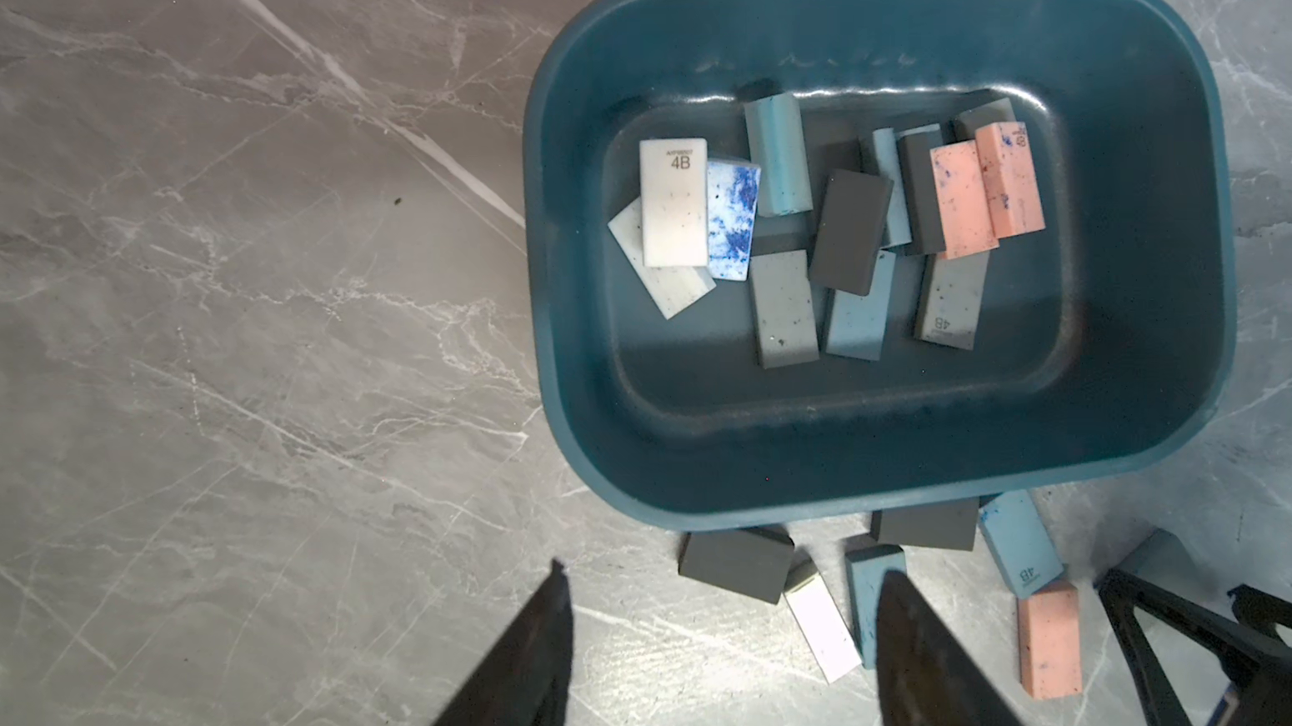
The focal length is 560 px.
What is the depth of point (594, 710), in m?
0.235
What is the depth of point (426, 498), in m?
0.228
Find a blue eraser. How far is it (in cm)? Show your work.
Location: (733, 175)
Edges: (728, 279), (734, 160)
Span in pixels = √((734 - 728)² + (279 - 160)²) = 119 px
Physical span ≈ 4.5 cm
Depth = focal length · physical span / span in pixels = 560 · 4.5 / 119 = 21.2 cm
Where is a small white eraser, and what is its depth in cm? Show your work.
Location: (672, 157)
Edges: (642, 203), (705, 202)
Span in pixels = √((705 - 642)² + (203 - 202)²) = 63 px
Physical span ≈ 2.3 cm
Depth = focal length · physical span / span in pixels = 560 · 2.3 / 63 = 20.4 cm
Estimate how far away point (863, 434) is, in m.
0.232
